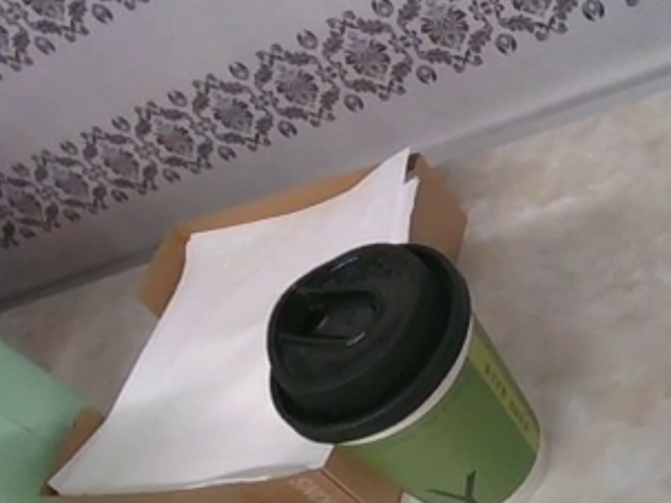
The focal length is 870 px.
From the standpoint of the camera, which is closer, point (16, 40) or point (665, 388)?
point (665, 388)

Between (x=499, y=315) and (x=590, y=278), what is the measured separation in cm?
5.3

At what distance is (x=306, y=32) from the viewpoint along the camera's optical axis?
590 millimetres

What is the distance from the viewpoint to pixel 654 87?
53.2cm

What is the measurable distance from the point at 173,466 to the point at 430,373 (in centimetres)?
21.1

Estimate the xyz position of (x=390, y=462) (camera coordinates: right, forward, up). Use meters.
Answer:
(0.022, 0.335, -0.082)

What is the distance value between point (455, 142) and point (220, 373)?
0.782 feet

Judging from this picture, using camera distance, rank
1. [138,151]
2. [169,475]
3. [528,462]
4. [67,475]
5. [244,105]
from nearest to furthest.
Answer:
[528,462], [169,475], [67,475], [244,105], [138,151]

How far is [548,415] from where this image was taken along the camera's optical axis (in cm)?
40.1

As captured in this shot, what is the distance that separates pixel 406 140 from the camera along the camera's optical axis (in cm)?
63.6

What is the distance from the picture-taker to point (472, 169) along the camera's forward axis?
0.564m

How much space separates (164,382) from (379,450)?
0.766 feet

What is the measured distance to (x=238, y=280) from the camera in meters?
0.558

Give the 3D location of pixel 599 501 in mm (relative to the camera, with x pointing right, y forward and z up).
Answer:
(112, 355, -106)

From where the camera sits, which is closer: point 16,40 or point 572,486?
point 572,486

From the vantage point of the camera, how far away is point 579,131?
52.6 cm

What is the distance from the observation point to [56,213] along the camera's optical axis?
790 millimetres

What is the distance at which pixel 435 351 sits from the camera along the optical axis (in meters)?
0.311

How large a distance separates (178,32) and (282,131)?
100mm

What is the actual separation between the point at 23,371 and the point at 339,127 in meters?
0.270

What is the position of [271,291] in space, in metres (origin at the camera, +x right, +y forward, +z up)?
(-0.037, 0.525, -0.024)

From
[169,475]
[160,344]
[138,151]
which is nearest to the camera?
[169,475]

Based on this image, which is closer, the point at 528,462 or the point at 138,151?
the point at 528,462
